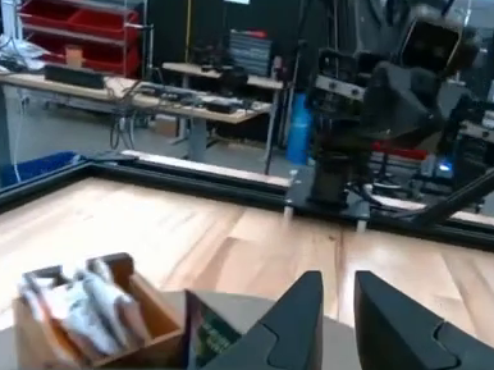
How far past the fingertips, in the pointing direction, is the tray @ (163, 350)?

Roughly 103 mm

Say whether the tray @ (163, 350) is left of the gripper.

Yes

